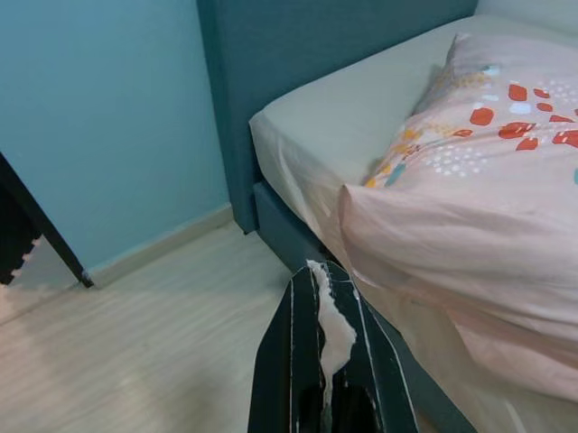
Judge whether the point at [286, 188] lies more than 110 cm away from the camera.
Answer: no
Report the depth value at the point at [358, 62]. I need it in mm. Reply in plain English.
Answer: The point at [358, 62] sits 903 mm from the camera.
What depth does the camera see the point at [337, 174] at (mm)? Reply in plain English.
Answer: From where the picture was taken, the point at [337, 174] is about 639 mm away.
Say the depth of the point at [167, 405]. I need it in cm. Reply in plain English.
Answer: Relative to the camera, the point at [167, 405] sits at a depth of 80.2 cm.
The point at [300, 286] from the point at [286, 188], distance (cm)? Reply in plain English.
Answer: The direct distance between the point at [300, 286] and the point at [286, 188] works out to 67.5 cm.
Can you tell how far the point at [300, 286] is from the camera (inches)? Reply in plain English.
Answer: The point at [300, 286] has a depth from the camera of 3.7 in.
